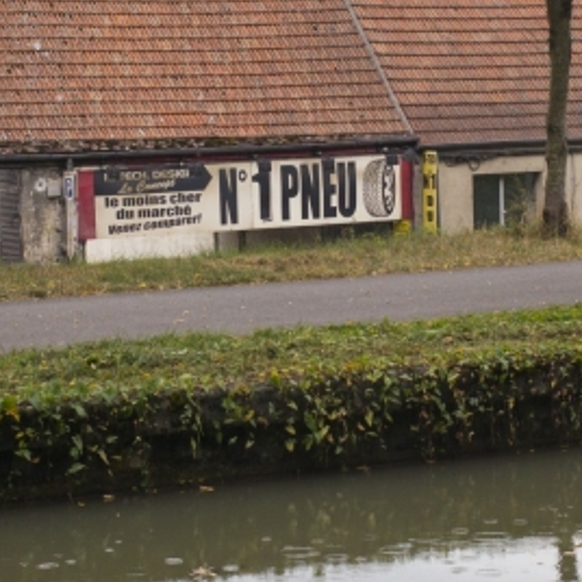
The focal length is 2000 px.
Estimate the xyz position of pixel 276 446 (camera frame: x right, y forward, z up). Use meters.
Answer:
(-0.07, 9.39, -0.73)

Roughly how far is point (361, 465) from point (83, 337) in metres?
4.14

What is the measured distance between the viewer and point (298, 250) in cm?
2218

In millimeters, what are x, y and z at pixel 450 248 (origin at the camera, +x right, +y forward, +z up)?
(1751, 21960, 465)

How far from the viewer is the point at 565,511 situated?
858 cm

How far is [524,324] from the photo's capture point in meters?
11.5

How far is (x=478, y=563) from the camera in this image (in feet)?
25.1

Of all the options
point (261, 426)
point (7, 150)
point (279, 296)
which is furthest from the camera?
point (7, 150)

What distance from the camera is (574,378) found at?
10.0 meters

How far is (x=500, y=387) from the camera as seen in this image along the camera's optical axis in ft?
32.4

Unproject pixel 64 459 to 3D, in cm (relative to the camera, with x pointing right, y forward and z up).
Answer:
(-101, 893, -75)

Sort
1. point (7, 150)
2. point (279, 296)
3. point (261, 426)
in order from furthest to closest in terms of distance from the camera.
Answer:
point (7, 150) > point (279, 296) > point (261, 426)

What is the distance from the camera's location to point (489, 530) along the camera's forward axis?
8.22m

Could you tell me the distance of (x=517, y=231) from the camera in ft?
81.7

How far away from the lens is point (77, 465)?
8.88 m

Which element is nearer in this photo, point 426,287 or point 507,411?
point 507,411

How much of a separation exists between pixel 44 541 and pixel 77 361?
7.00ft

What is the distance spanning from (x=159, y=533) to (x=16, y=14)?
1031 inches

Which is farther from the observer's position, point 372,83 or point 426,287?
point 372,83

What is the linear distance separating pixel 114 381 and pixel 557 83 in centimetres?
1659

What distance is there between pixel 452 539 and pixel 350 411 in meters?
1.51

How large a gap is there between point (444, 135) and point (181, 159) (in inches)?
186

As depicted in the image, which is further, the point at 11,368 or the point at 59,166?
the point at 59,166
